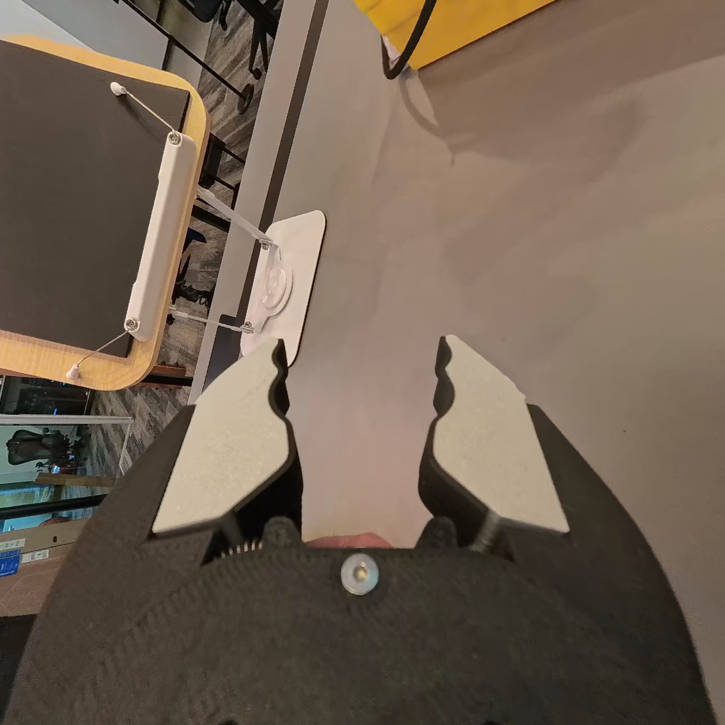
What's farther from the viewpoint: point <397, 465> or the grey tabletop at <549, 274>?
point <397, 465>

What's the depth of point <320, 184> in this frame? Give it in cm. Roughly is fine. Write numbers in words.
forty-four centimetres

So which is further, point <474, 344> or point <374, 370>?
point <374, 370>

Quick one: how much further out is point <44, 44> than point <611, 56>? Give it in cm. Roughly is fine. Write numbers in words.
ten centimetres

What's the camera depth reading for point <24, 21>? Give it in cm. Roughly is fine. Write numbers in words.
two hundred eighty-five centimetres

